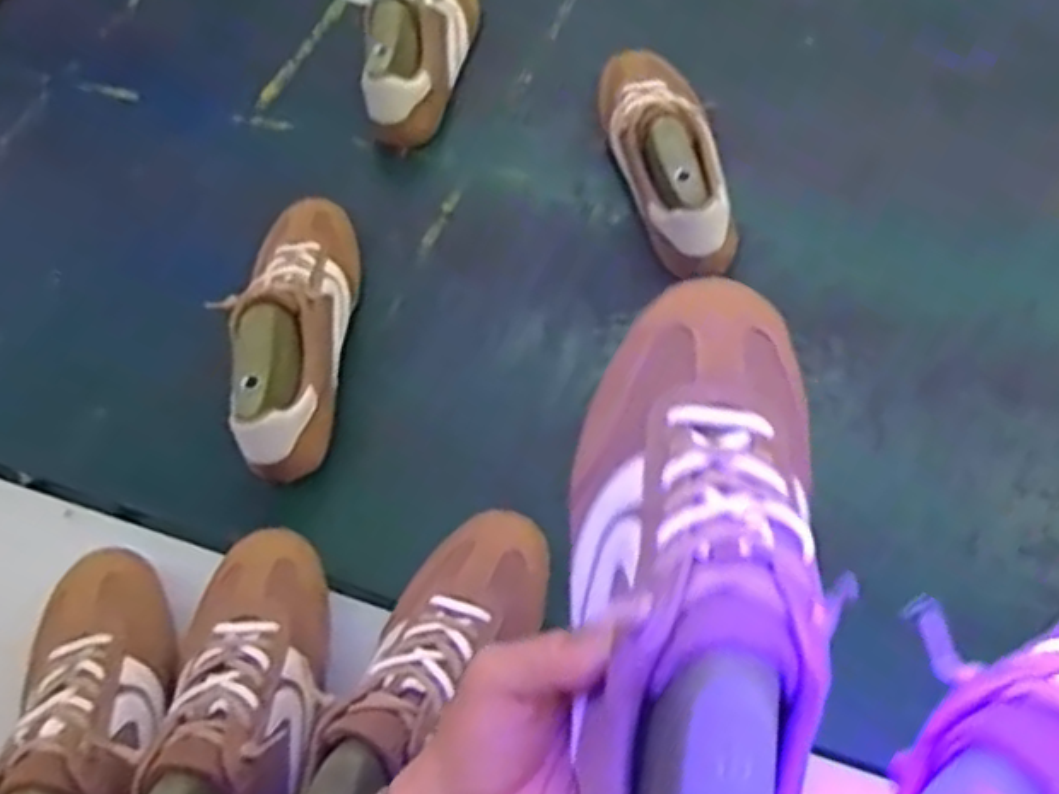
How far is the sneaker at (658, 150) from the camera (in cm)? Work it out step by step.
Edge pixels: (630, 50), (707, 277)
Real size parallel to the image plane ≈ 21.2 cm
Apparent size = √((707 - 630)² + (277 - 50)²) = 240 px
Focal length ≈ 960 px
Distance = focal length · real size / apparent size = 960 · 21.2 / 240 = 84.8 cm
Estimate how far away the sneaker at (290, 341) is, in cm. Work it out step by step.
Edge pixels: (310, 198), (256, 476)
Real size parallel to the image plane ≈ 23.4 cm
Apparent size = √((310 - 256)² + (476 - 198)²) = 283 px
Distance = focal length · real size / apparent size = 960 · 23.4 / 283 = 79.4 cm
